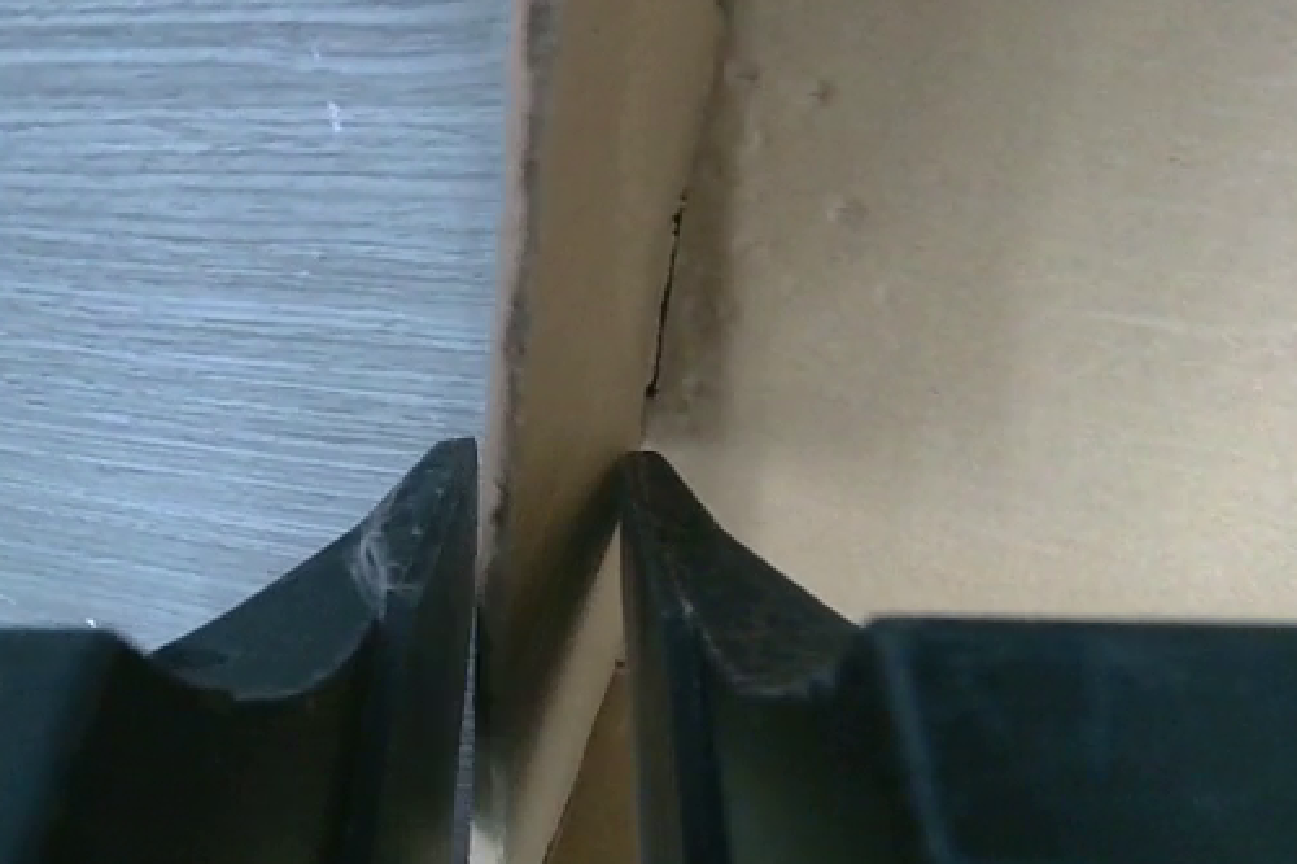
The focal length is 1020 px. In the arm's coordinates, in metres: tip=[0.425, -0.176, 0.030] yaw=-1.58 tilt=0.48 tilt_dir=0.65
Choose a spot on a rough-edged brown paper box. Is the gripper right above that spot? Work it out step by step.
Rough-edged brown paper box: at (976, 14)
Going straight down, the gripper lands at: (563, 406)
Error right in the picture ≈ 0.049 m
Error up in the picture ≈ 0.064 m
Picture right, in the arm's axes = (cos(yaw), sin(yaw)) = (cos(-1.58), sin(-1.58)) = (-0.009, -1.000)
Picture up, in the arm's axes = (-sin(yaw), cos(yaw)) = (1.000, -0.009)
Move = error right * picture right + error up * picture up = 0.049 * (-0.009, -1.000) + 0.064 * (1.000, -0.009) = (0.064, -0.050) m
Goal = tip + move = (0.425, -0.176) + (0.064, -0.050) = (0.489, -0.226) m
Distance to move = sqrt(0.064^2 + (-0.050)^2) = 0.081 m
Lined up (within 0.02 m)? 0.081 >= 0.02, so no
